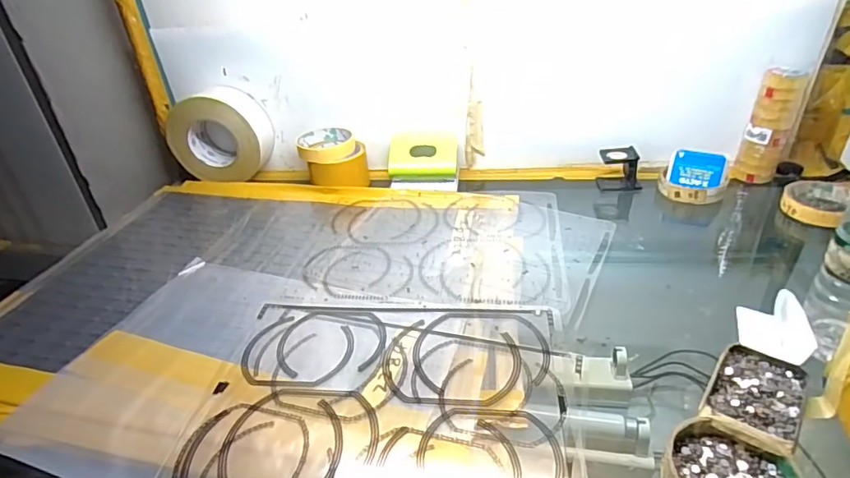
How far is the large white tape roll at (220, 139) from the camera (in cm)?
77.3
